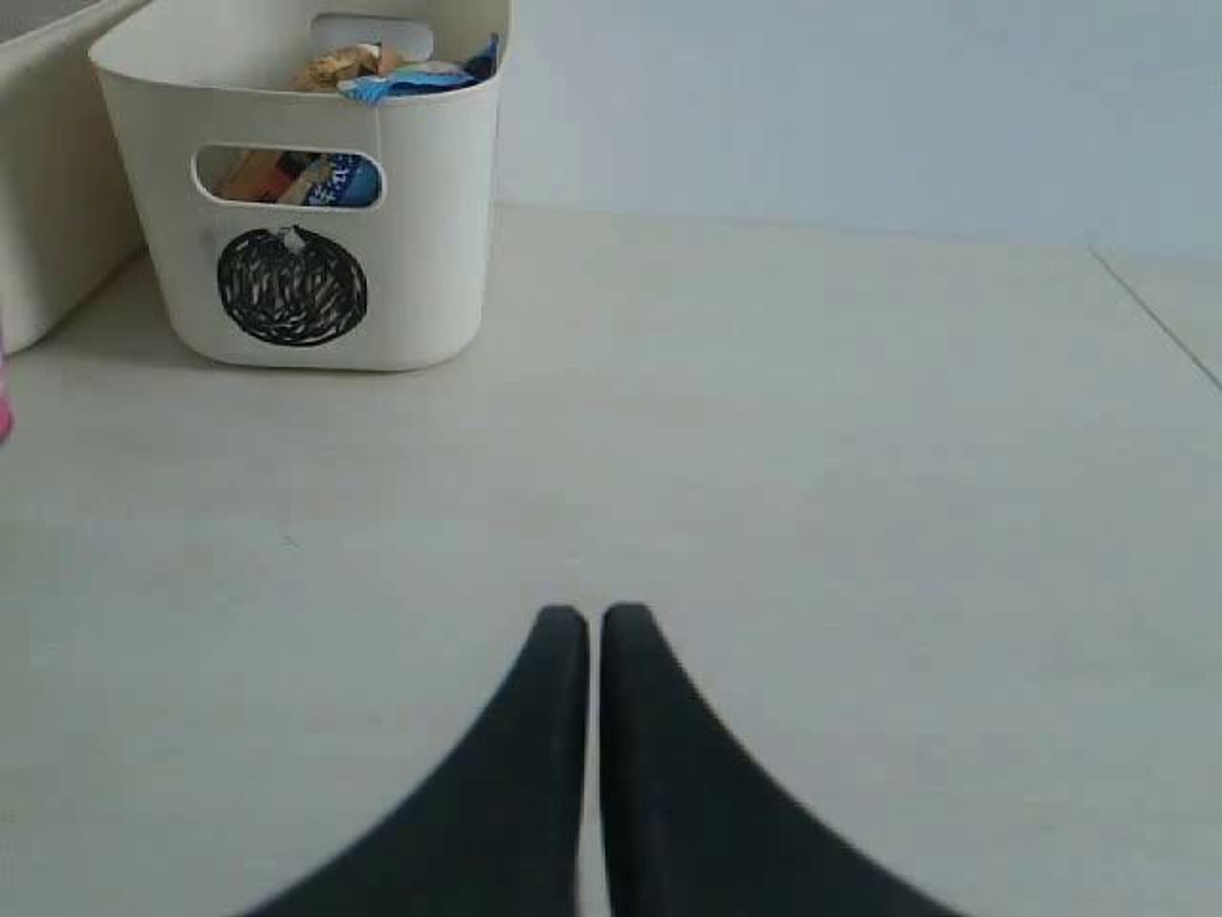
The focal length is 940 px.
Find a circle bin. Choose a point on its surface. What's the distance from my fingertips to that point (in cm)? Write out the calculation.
Where the fingertips would meet: at (604, 668), depth ≈ 12.0 cm
Circle bin: at (375, 287), depth ≈ 44.0 cm
Ahead = object depth − fingertip depth = 44.0 − 12.0 = 32.0 cm
Right of the fingertips ≈ -10.9 cm
Down from the fingertips ≈ -9.3 cm
Total distance = √(ahead² + right² + down²) = √(32.0² + (-10.9)² + (-9.3)²) = 35.1 cm
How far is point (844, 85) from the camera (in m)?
0.60
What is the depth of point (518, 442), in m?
0.44
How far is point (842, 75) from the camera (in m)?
0.60
